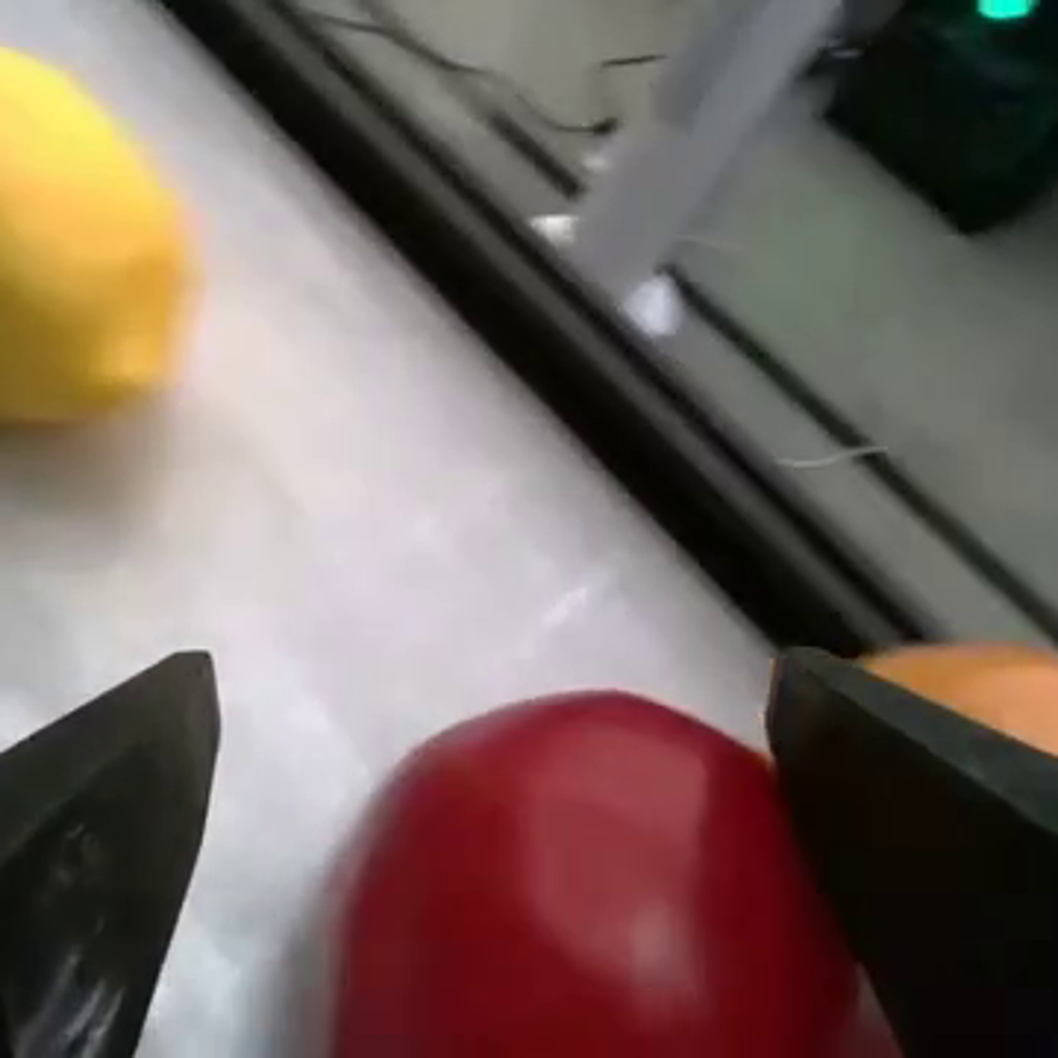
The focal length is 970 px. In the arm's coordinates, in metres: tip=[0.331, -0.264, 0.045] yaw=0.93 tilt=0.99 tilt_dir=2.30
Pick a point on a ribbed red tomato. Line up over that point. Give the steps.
Ribbed red tomato: at (586, 921)
Where the gripper would land: (371, 831)
Gap right in the picture ≈ 0.003 m
Gap up in the picture ≈ -0.026 m
Picture right, in the arm's axes = (cos(yaw), sin(yaw)) = (cos(0.93), sin(0.93)) = (0.598, 0.802)
Picture up, in the arm's axes = (-sin(yaw), cos(yaw)) = (-0.802, 0.598)
Move = gap right × picture right + gap up × picture up = 0.003 × (0.598, 0.802) + (-0.026) × (-0.802, 0.598) = (0.023, -0.013) m
New position = tip + move = (0.331, -0.264) + (0.023, -0.013) = (0.354, -0.277) m
Distance to move = √(0.023² + (-0.013)²) = 0.026 m
Lined up before the move (within 0.02 m)? 0.026 ≥ 0.02, so no
